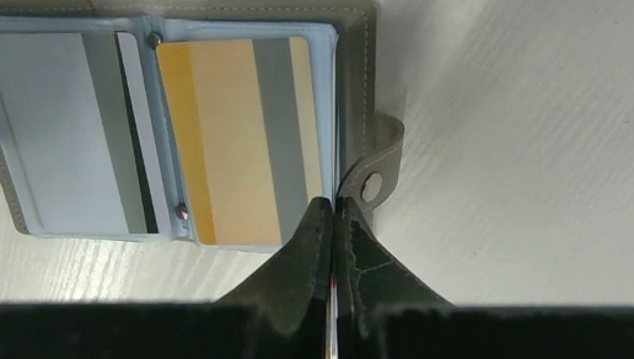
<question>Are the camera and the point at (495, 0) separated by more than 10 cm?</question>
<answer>yep</answer>
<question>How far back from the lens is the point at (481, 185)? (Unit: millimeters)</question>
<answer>202</answer>
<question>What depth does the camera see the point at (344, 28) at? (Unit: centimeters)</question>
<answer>18</answer>
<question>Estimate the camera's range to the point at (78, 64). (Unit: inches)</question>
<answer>8</answer>
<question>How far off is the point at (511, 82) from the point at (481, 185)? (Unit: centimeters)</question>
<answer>4</answer>
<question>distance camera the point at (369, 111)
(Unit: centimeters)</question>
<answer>19</answer>
